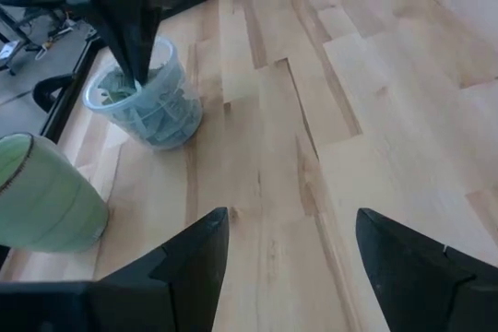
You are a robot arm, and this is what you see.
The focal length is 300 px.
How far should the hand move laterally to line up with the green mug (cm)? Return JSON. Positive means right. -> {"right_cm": -19.2}
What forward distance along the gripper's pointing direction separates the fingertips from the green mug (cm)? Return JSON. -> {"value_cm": 11.2}
